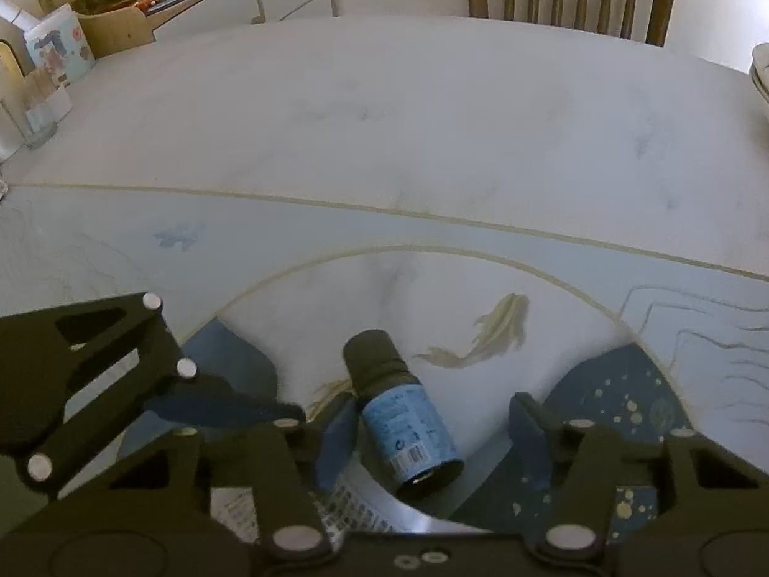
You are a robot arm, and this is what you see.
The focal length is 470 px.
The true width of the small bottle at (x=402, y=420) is 2.1 centimeters.
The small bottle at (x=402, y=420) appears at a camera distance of 13.3 centimeters.
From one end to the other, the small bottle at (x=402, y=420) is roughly 5.9 centimeters.
